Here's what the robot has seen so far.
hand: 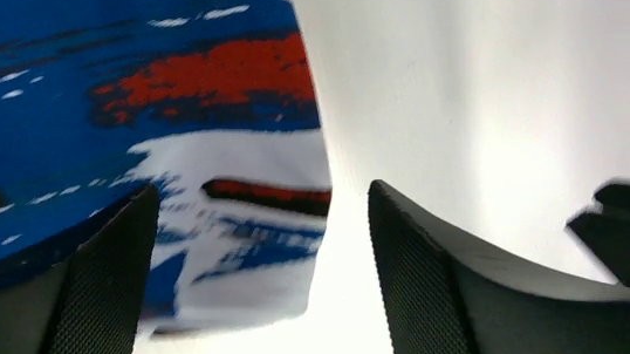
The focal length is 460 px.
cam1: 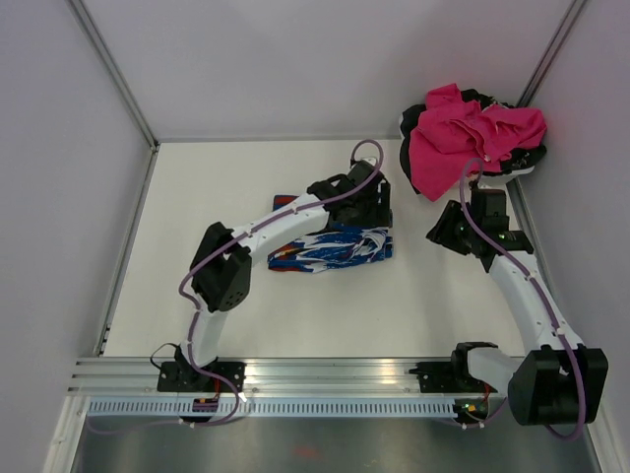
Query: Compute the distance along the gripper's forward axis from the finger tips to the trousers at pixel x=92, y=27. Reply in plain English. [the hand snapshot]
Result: 99 mm from the fingertips.
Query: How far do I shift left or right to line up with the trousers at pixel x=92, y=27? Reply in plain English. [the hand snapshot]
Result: My estimate is 80 mm left.
